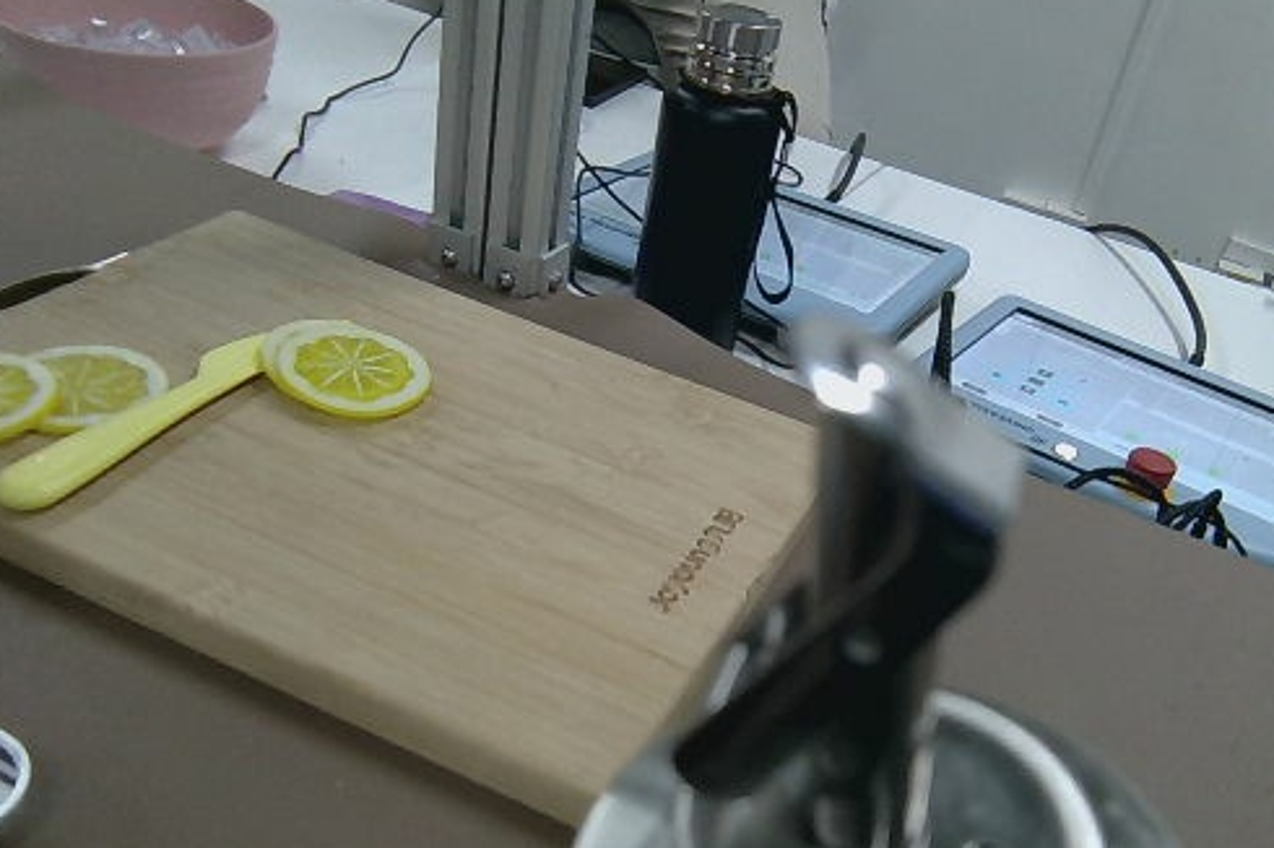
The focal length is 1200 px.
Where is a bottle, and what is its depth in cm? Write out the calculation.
Pixel: (721, 113)
Endpoints: (654, 161), (771, 184)
Size in the image = √((771 − 654)² + (184 − 161)²) = 119 px
Actual size ≈ 6.9 cm
Distance = focal length × actual size / size in the image = 1200 × 6.9 / 119 = 69.6 cm
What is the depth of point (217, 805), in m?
0.334
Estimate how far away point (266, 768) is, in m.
0.347
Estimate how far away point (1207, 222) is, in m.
2.262
